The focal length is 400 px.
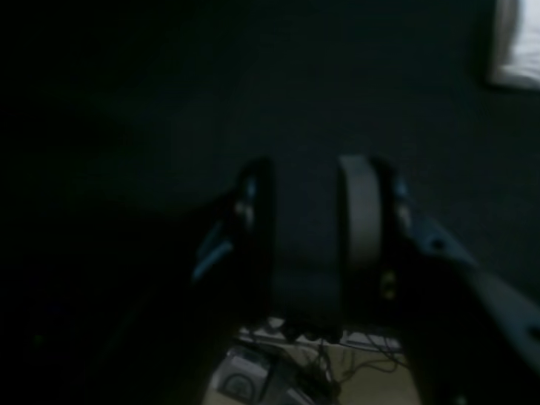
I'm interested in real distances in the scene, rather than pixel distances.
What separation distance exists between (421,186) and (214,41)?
0.119 metres

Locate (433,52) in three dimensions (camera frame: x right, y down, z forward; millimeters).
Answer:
(73, -67, 171)

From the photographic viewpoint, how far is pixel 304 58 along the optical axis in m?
0.184

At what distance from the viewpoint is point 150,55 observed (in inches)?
8.04

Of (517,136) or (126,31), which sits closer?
(517,136)

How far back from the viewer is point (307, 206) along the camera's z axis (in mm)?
172

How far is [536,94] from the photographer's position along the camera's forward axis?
0.159m

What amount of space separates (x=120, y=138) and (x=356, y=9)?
126mm

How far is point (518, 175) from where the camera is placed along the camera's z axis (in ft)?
0.509

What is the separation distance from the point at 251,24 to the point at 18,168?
0.436 feet

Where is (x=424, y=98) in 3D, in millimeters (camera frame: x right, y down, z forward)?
(67, -45, 169)

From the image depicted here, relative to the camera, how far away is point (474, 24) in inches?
6.65

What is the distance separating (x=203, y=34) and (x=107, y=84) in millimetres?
53

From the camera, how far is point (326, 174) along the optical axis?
0.566 ft

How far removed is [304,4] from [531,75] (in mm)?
106

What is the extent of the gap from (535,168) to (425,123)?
48 millimetres

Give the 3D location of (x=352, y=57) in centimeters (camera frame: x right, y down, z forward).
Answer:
(3.8, -6.6, 17.9)

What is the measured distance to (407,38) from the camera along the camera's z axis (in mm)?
175

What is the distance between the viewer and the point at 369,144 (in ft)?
0.559
